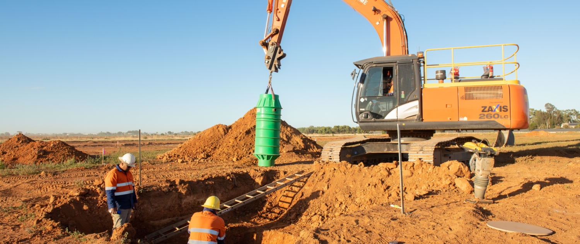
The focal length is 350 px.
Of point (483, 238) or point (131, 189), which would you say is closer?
point (483, 238)

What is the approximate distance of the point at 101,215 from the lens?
7105 millimetres

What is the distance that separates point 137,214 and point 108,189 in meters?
2.06

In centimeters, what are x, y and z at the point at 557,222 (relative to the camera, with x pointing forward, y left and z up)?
(525, -402, -151)

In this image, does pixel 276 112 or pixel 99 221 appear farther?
pixel 276 112

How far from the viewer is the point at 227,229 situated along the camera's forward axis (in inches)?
309

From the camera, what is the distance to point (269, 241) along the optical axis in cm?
671

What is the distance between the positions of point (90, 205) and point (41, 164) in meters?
8.16

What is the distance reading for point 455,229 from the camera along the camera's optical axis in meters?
4.94

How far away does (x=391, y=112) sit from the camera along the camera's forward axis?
9.32m

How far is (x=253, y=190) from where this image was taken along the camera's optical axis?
9.23 metres

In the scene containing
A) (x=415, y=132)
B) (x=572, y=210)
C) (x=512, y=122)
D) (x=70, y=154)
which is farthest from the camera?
(x=70, y=154)

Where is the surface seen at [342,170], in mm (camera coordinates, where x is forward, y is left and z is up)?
(8680, -1311, -1205)

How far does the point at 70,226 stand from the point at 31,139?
1265cm

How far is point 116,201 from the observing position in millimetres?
5812

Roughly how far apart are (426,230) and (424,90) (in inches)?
193

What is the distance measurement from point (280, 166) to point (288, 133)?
575 cm

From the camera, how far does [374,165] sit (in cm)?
839

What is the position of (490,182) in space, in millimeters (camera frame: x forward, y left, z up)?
(8016, -4606, -1388)

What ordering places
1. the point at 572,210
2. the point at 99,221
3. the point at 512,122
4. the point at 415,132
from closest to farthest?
the point at 572,210 → the point at 99,221 → the point at 512,122 → the point at 415,132

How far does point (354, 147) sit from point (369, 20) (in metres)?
3.87

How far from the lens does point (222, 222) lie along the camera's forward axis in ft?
16.4

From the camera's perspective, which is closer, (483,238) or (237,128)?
(483,238)
